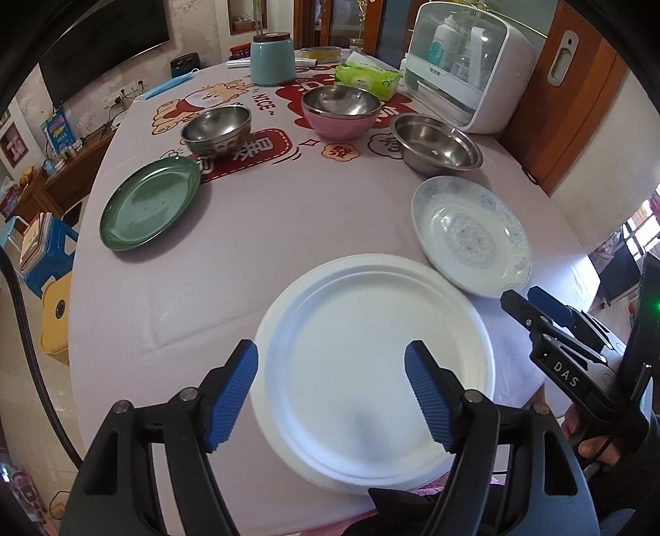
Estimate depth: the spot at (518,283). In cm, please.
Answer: 23.9 centimeters
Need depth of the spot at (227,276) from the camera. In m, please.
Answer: 0.252 meters
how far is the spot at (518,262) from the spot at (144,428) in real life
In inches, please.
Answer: 14.7 inches
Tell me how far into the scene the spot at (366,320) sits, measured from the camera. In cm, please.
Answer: 23.7 centimeters
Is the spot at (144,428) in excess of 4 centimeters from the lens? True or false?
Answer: true
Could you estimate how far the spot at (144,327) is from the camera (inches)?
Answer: 8.6 inches
